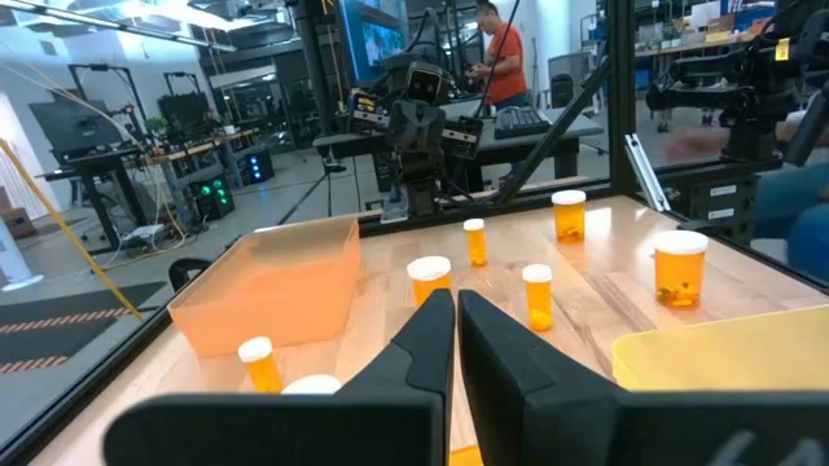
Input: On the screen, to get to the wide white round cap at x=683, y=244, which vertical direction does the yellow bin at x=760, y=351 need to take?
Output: Up
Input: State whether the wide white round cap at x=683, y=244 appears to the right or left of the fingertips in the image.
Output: Right
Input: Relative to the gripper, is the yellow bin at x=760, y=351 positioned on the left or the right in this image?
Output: Right
